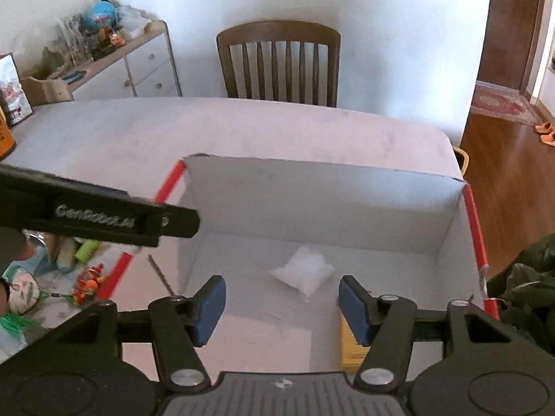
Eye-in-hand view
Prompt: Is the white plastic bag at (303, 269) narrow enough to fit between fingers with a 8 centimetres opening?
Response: yes

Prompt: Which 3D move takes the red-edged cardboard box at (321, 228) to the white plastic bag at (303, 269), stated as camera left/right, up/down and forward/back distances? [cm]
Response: left by 2.0 centimetres, then down by 3.8 centimetres, then back by 2.9 centimetres

